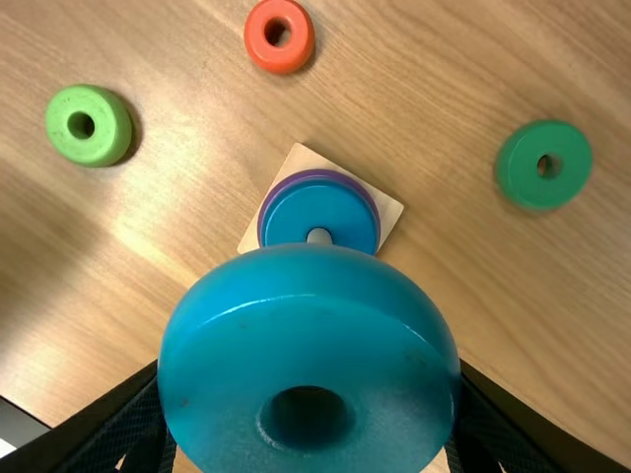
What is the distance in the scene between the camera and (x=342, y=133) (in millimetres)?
261

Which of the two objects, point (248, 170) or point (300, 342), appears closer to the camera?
point (300, 342)

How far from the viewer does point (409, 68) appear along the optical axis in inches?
9.85

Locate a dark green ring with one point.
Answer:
(545, 166)

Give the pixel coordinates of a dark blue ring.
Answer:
(305,212)

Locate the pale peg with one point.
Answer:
[319, 236]

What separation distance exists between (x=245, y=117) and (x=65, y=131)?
4.60 inches

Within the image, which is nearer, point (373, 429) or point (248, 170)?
point (373, 429)

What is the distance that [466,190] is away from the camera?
0.266 m

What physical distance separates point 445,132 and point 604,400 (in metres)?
0.248

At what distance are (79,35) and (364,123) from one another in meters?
0.199

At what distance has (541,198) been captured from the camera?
248 mm

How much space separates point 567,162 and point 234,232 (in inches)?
8.91

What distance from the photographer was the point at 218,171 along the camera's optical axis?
26.9 centimetres

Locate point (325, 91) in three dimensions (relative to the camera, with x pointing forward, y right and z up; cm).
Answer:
(25.5, 1.1, 9.8)

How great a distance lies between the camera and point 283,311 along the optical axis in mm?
67

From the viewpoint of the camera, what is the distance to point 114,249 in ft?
0.929

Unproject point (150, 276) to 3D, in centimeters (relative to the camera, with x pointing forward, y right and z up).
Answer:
(28.7, -11.9, -2.9)

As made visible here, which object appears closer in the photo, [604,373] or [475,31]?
[475,31]

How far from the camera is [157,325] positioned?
295mm
